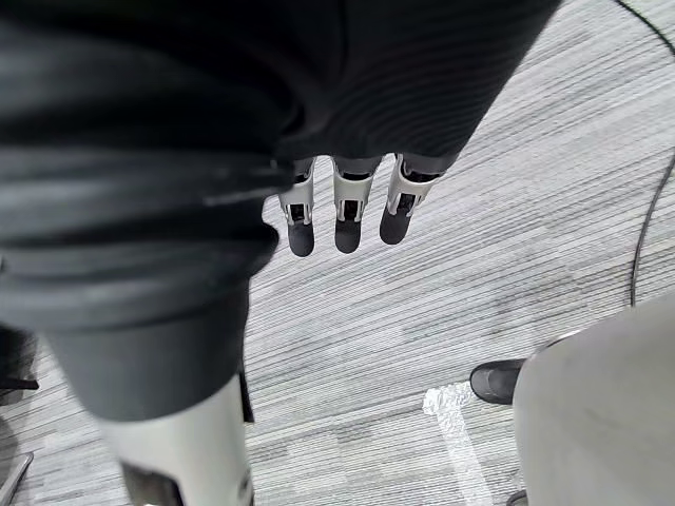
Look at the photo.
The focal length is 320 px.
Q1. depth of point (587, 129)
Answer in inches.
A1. 20

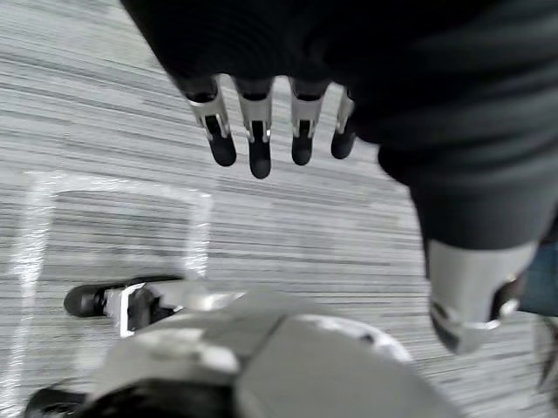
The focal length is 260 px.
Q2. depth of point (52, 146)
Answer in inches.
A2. 19

